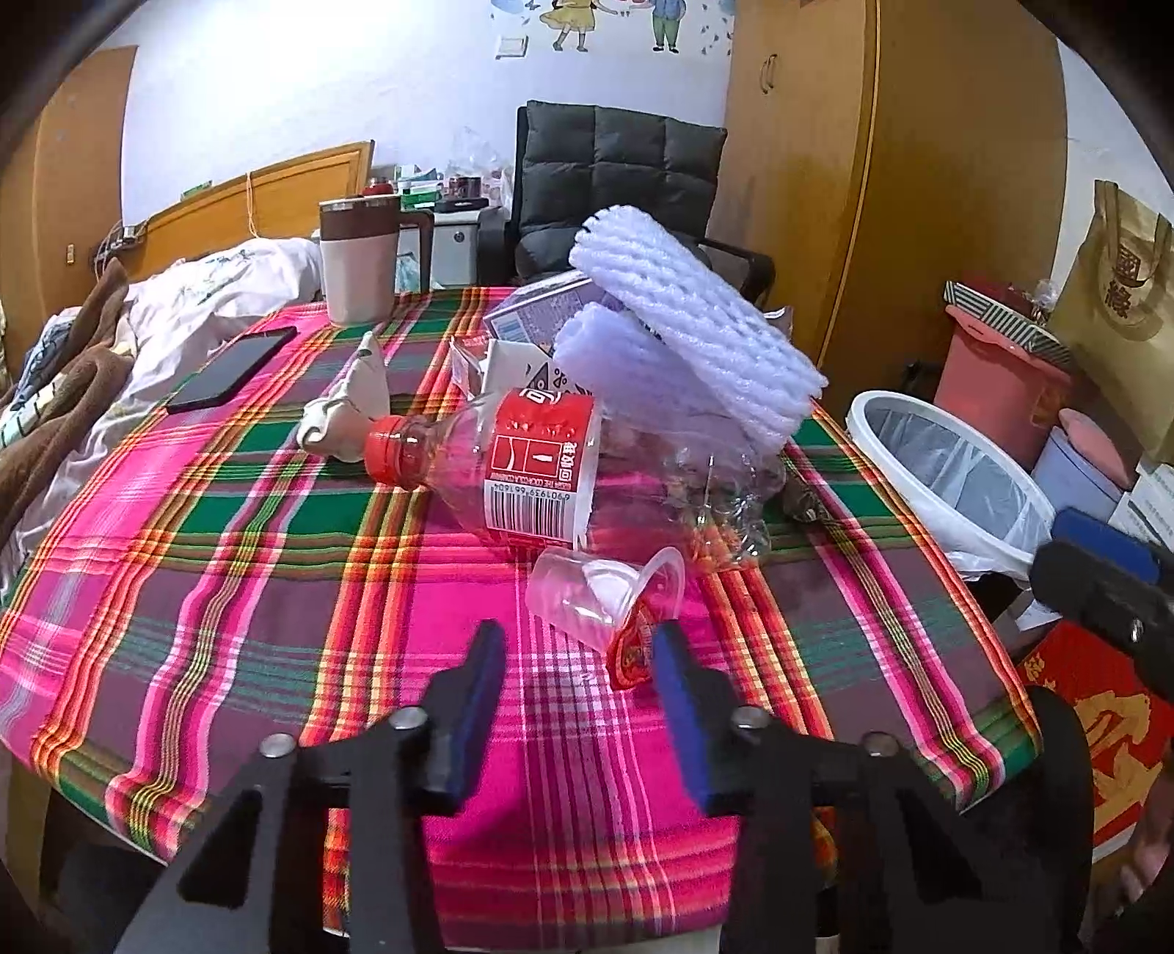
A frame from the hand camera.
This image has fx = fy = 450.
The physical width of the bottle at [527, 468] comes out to 2.2 in.
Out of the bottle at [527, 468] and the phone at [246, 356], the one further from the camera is the phone.
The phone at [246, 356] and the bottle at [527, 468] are 14.8 in apart.
